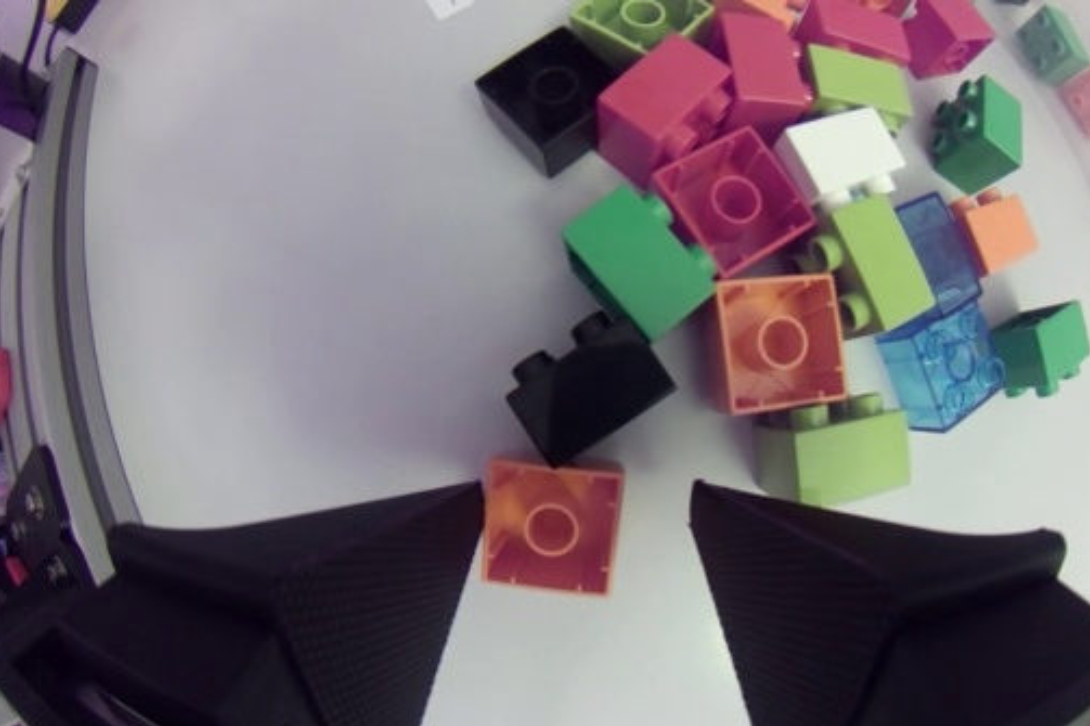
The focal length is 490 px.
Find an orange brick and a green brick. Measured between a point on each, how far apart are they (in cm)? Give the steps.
Orange brick: pixel (553, 508), depth ≈ 11.3 cm
Green brick: pixel (644, 274), depth ≈ 10.4 cm
Gap in the image plane ≈ 5.7 cm
Depth gap = 11.3 - 10.4 = 0.9 cm
Distance = √(gap in the image plane² + depth gap²) = √(5.7² + 0.9²) = 5.8 cm
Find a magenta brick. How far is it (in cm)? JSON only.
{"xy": [664, 107], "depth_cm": 10.6}
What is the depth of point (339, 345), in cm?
13.6
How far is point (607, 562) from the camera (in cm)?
10.9
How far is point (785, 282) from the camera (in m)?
0.111
